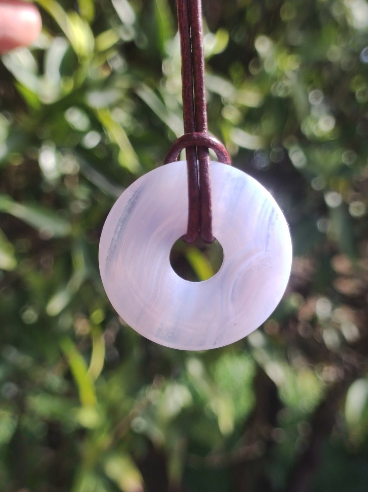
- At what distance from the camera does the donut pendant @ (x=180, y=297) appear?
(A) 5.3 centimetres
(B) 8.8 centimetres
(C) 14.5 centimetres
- C
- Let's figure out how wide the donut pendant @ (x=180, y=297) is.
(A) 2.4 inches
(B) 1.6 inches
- B
